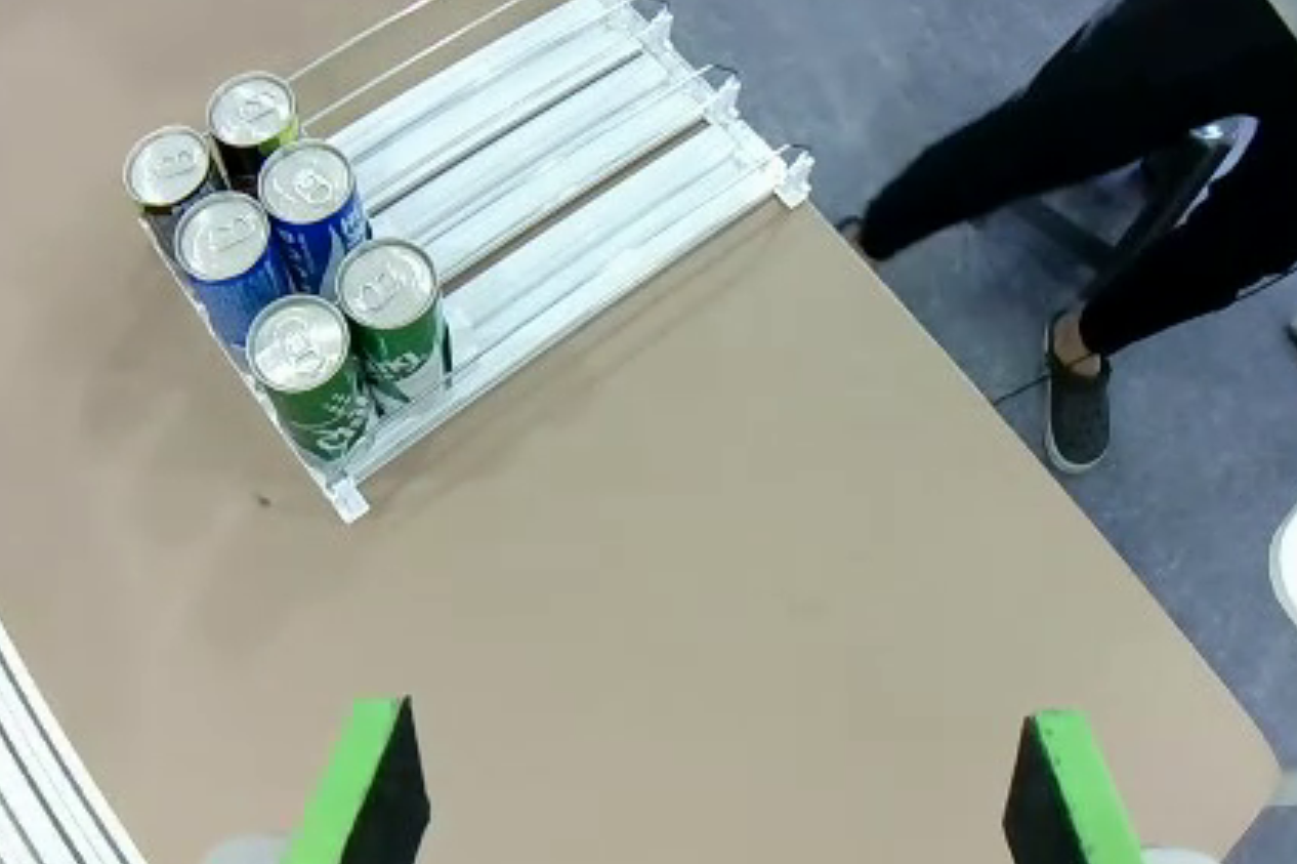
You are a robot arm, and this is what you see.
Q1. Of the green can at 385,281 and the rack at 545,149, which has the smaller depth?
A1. the green can

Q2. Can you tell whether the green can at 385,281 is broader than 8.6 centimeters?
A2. no

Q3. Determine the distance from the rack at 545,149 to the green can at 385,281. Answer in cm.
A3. 22.9 centimeters

